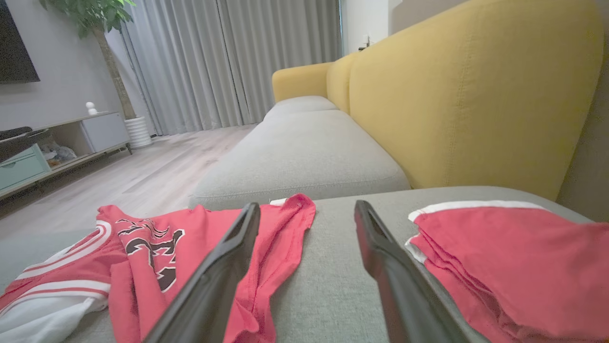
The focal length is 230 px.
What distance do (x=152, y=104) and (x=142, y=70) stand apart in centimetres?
45.7

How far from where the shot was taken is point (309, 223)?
1.018 feet

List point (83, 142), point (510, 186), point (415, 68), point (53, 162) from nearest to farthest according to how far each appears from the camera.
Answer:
1. point (510, 186)
2. point (415, 68)
3. point (53, 162)
4. point (83, 142)

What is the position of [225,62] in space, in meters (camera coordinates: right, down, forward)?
(-1.084, -1.747, 3.176)

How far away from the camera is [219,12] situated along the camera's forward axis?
2.936m

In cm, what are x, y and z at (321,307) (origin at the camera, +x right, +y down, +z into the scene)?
(1.4, 9.8, 19.6)

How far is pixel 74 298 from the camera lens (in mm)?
206

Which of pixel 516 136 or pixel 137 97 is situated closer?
pixel 516 136

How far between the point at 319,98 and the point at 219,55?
184.6 centimetres

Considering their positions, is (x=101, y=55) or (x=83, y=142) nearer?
(x=83, y=142)

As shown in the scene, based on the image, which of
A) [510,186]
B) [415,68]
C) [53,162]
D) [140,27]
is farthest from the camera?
[140,27]

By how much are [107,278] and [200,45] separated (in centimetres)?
369.8

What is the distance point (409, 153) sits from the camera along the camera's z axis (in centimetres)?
62.5

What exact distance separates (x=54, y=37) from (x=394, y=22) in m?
3.112

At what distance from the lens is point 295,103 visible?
2018 mm

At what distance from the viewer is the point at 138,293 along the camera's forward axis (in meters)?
0.200

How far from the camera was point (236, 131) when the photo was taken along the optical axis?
3.063m

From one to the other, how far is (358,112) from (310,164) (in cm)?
73.5

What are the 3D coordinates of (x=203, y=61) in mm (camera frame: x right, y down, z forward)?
(-1383, -1761, 3167)

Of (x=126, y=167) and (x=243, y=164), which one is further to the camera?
(x=126, y=167)

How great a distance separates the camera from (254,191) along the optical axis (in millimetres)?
551

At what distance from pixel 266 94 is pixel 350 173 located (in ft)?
10.440

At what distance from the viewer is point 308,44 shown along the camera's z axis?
10.209 feet
